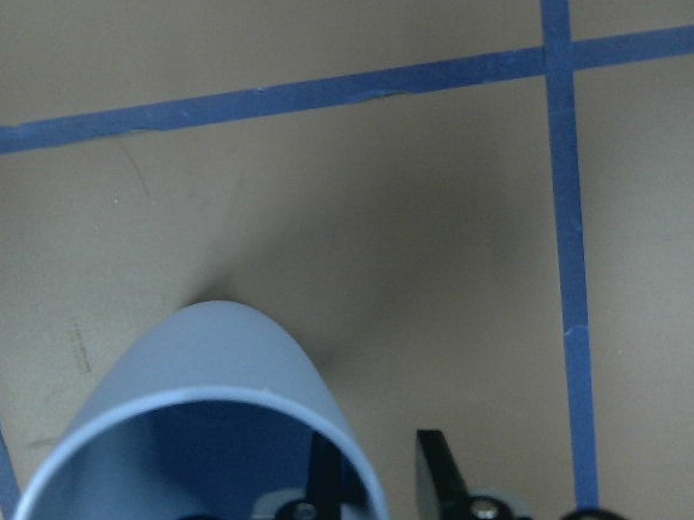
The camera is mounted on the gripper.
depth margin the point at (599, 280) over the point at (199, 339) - 6 cm
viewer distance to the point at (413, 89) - 20 cm
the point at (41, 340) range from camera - 21 cm
